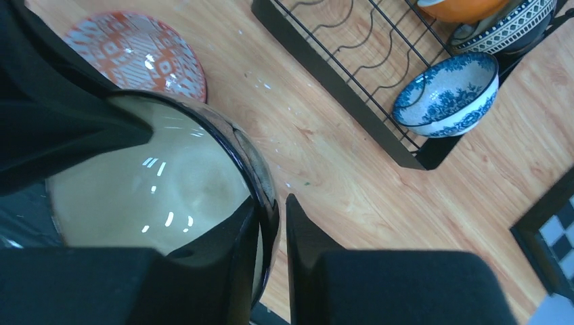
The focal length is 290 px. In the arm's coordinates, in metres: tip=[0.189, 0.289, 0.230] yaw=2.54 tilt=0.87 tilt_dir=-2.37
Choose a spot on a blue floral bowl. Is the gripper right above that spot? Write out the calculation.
Blue floral bowl: pixel (443, 103)
Spot straight below the gripper: (272, 198)
Offset right in the picture ≈ 0.262 m
Offset up in the picture ≈ 0.092 m
Picture right, in the arm's axes = (cos(yaw), sin(yaw)) = (cos(2.54), sin(2.54)) = (-0.824, 0.566)
Picture up, in the arm's axes = (-sin(yaw), cos(yaw)) = (-0.566, -0.824)
Move = offset right × picture right + offset up × picture up = 0.262 × (-0.824, 0.566) + 0.092 × (-0.566, -0.824) = (-0.268, 0.072) m
Goal = tip + move = (0.189, 0.289) + (-0.268, 0.072) = (-0.079, 0.361) m
Distance to move = √((-0.268)² + 0.072²) = 0.278 m
Lined up (within 0.02 m)? 0.278 ≥ 0.02, so no
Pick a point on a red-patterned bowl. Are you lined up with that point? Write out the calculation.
Red-patterned bowl: pixel (128, 44)
Spot straight below the gripper: (272, 198)
Offset right in the picture ≈ -0.107 m
Offset up in the picture ≈ 0.123 m
Picture right, in the arm's axes = (cos(yaw), sin(yaw)) = (cos(2.54), sin(2.54)) = (-0.824, 0.566)
Picture up, in the arm's axes = (-sin(yaw), cos(yaw)) = (-0.566, -0.824)
Move = offset right × picture right + offset up × picture up = -0.107 × (-0.824, 0.566) + 0.123 × (-0.566, -0.824) = (0.019, -0.162) m
Goal = tip + move = (0.189, 0.289) + (0.019, -0.162) = (0.208, 0.127) m
Distance to move = √(0.019² + (-0.162)²) = 0.163 m
Lined up (within 0.02 m)? 0.163 ≥ 0.02, so no
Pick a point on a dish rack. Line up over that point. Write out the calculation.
Dish rack: pixel (365, 43)
Spot straight below the gripper: (272, 198)
Offset right in the picture ≈ 0.164 m
Offset up in the picture ≈ 0.171 m
Picture right, in the arm's axes = (cos(yaw), sin(yaw)) = (cos(2.54), sin(2.54)) = (-0.824, 0.566)
Picture up, in the arm's axes = (-sin(yaw), cos(yaw)) = (-0.566, -0.824)
Move = offset right × picture right + offset up × picture up = 0.164 × (-0.824, 0.566) + 0.171 × (-0.566, -0.824) = (-0.232, -0.048) m
Goal = tip + move = (0.189, 0.289) + (-0.232, -0.048) = (-0.043, 0.241) m
Distance to move = √((-0.232)² + (-0.048)²) = 0.237 m
Lined up before the move (within 0.02 m)? 0.237 ≥ 0.02, so no
